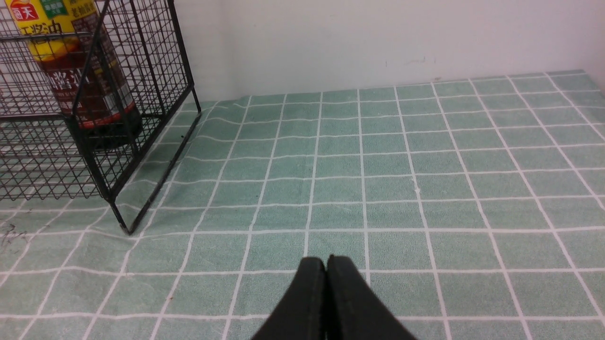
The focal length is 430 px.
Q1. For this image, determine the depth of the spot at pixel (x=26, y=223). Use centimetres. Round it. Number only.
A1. 41

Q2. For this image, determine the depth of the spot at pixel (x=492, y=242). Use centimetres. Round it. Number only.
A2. 32

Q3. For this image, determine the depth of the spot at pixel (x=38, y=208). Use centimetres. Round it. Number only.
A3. 43

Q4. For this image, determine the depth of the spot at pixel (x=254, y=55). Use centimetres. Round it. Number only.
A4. 55

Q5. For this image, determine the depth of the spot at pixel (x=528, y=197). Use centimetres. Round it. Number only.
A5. 36

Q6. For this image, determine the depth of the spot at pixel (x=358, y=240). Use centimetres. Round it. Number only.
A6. 34

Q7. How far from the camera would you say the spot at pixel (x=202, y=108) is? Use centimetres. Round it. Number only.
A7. 58

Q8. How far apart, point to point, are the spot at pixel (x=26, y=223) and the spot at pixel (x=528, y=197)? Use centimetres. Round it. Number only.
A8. 46

